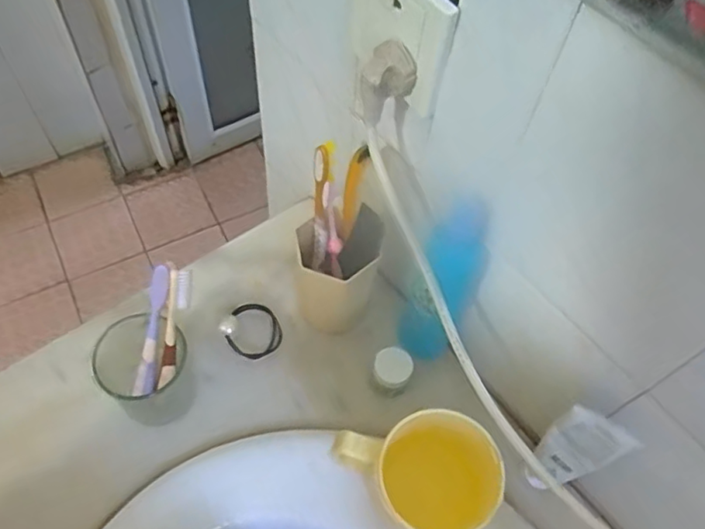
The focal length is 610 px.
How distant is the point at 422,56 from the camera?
38.7 cm

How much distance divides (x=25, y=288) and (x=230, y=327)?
1093 millimetres

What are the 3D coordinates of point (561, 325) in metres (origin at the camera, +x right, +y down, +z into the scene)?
(0.146, 0.043, 0.431)

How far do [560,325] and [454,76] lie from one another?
0.187 m

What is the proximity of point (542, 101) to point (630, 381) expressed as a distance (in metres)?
0.193

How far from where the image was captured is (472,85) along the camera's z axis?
0.381 metres

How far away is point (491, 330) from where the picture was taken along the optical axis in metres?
0.502

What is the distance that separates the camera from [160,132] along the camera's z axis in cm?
157.2

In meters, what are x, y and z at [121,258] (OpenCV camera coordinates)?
(-0.584, -0.015, 1.527)

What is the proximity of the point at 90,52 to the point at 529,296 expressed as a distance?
4.029 ft

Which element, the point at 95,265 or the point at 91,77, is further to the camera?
the point at 95,265

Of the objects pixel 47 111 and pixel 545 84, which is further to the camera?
pixel 47 111

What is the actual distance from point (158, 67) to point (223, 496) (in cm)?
117.8

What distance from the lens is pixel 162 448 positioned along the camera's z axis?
1.707ft

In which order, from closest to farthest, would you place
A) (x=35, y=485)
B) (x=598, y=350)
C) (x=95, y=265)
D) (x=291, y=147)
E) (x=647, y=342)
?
1. (x=647, y=342)
2. (x=598, y=350)
3. (x=35, y=485)
4. (x=291, y=147)
5. (x=95, y=265)

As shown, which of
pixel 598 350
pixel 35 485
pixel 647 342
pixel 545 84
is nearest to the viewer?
pixel 545 84

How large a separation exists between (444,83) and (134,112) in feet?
4.239

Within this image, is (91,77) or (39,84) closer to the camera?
(91,77)

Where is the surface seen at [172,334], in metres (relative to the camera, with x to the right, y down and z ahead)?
(-0.147, 0.057, 0.494)

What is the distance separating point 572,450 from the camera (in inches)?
18.09

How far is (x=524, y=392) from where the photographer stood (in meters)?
0.494

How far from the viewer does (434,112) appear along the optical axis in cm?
41.9

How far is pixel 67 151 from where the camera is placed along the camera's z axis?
5.371 feet
